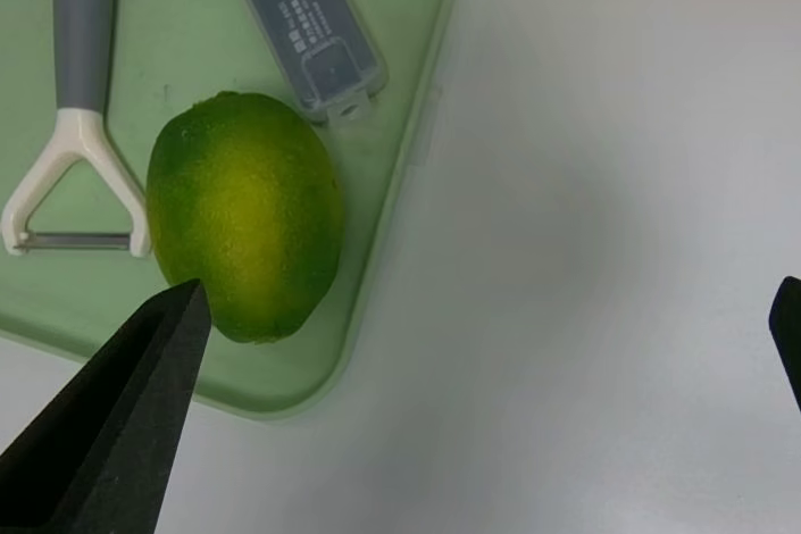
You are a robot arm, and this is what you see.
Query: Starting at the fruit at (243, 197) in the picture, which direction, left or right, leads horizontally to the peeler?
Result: Left
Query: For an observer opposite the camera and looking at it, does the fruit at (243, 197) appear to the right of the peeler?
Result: No
